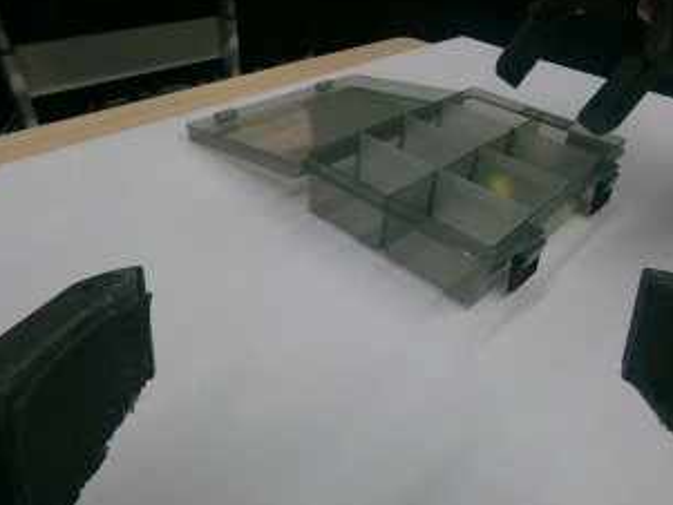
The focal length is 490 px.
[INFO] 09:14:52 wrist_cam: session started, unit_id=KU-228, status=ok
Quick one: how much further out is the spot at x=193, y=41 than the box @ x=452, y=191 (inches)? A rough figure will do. 57
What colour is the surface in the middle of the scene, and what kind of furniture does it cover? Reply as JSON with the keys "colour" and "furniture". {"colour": "white", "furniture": "table"}
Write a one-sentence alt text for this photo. An open, see-through divided container sits on a white tabletop with dark robotic gripper fingers around the edges of the view.
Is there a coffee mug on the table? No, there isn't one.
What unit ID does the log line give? KU-228
